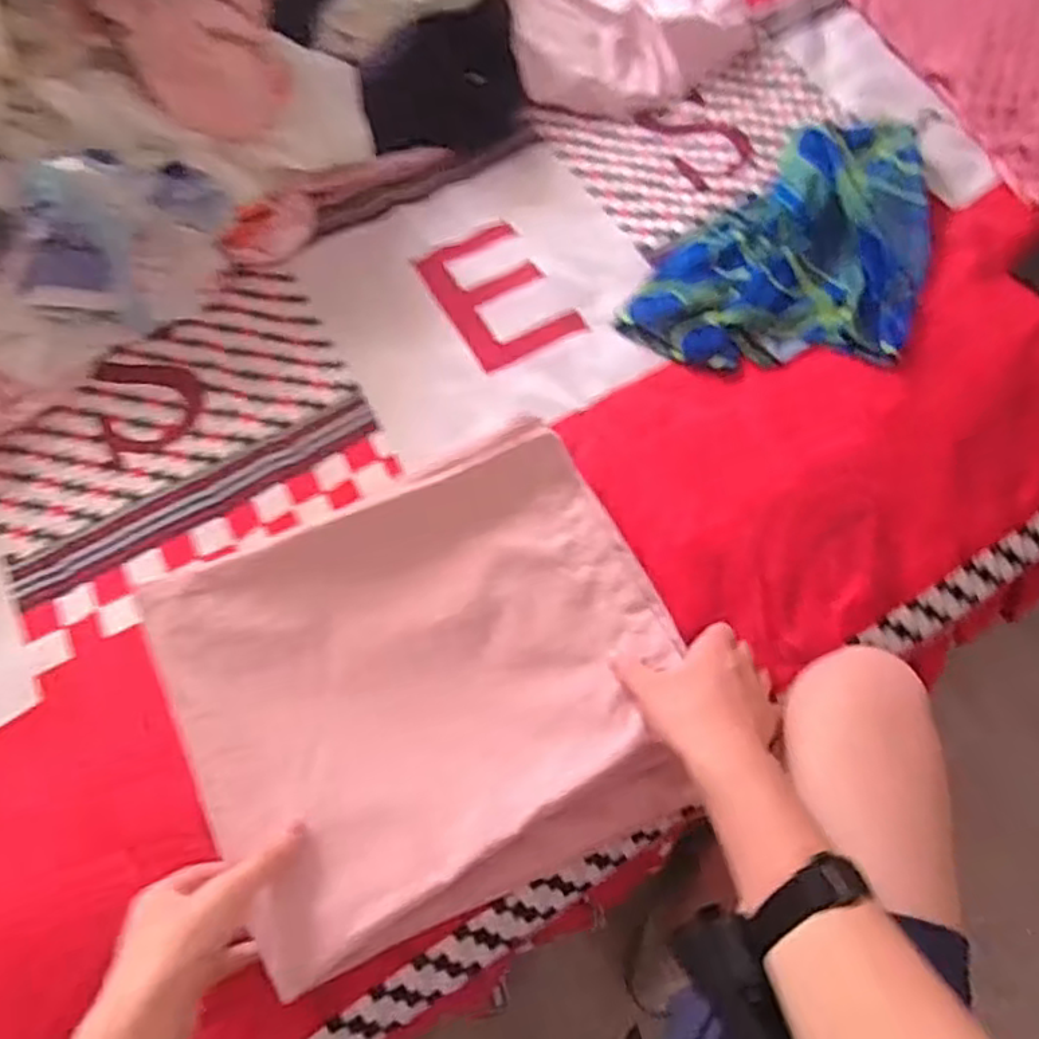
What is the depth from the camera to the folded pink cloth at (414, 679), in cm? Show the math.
Edges: (203, 813), (670, 614)
Physical span parallel to the image plane ~ 36.7 cm
Span in pixels = sqrt((670 - 203)**2 + (813 - 614)**2) = 508 px
Focal length ~ 820 px
Depth = focal length * physical span / span in pixels = 820 * 36.7 / 508 = 59.2 cm
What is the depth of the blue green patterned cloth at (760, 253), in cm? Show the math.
Edges: (621, 306), (918, 304)
Physical span parallel to the image plane ~ 27.9 cm
Span in pixels = sqrt((918 - 621)**2 + (306 - 304)**2) = 297 px
Depth = focal length * physical span / span in pixels = 820 * 27.9 / 297 = 77.0 cm
